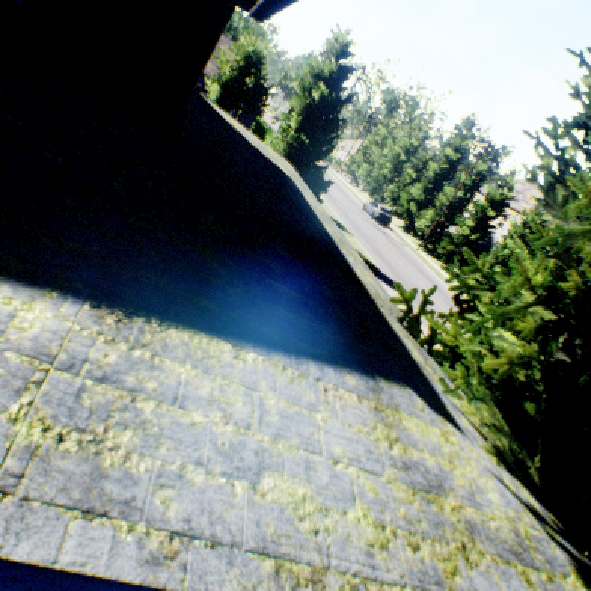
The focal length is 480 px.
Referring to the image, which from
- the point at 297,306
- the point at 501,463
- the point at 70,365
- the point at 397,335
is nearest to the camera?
the point at 70,365

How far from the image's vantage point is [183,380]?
3.34 m

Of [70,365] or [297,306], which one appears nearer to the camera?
[70,365]

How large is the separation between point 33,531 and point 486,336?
4.95 m

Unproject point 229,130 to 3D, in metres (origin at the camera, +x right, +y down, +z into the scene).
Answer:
(-1.76, -4.50, 12.77)

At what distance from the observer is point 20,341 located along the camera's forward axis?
2.87 meters

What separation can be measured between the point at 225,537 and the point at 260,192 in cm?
603

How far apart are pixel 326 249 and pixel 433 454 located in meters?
4.66

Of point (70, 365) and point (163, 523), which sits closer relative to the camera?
point (163, 523)

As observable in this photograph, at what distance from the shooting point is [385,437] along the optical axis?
13.5 feet

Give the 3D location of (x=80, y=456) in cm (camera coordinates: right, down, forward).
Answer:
(-109, 81, 260)

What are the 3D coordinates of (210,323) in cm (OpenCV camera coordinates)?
(-67, 21, 392)

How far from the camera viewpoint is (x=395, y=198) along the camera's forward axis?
57.3 m

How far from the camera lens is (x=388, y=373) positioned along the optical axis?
4.89 m

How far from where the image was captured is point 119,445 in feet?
9.05

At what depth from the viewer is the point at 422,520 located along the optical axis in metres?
3.65

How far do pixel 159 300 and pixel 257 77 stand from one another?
3114 centimetres

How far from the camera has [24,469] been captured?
7.91ft

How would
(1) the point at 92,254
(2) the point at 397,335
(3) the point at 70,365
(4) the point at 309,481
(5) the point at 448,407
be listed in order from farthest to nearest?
(2) the point at 397,335
(5) the point at 448,407
(1) the point at 92,254
(4) the point at 309,481
(3) the point at 70,365

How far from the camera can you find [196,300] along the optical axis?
13.2 ft

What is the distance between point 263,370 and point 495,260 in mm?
38611

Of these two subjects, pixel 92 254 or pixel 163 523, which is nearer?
pixel 163 523

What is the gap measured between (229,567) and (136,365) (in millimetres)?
1305
